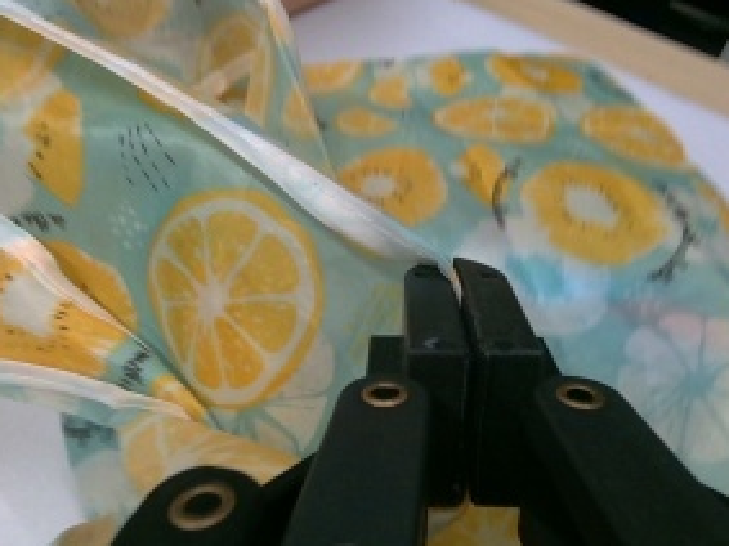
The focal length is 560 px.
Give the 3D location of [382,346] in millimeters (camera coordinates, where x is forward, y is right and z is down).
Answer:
(90, 3, 12)

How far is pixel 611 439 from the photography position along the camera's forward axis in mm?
61

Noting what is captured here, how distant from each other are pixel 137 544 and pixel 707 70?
0.359 meters

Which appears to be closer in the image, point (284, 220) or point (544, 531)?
point (544, 531)

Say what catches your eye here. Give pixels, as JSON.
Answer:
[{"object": "cloth", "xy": [235, 274]}]

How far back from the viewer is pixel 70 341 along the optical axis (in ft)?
0.485

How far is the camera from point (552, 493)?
0.214ft

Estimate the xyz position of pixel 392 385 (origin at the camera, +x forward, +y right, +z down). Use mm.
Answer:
(72, 4, 14)

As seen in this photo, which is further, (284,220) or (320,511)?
(284,220)

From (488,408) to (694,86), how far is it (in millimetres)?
299

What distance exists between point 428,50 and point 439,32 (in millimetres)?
20

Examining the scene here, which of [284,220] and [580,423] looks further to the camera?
[284,220]

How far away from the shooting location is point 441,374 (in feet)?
0.251

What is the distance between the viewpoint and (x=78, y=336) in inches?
5.87

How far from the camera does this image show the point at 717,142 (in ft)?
0.876

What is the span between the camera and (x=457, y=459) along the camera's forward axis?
7.8 centimetres

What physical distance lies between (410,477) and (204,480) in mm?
23

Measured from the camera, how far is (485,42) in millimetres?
313
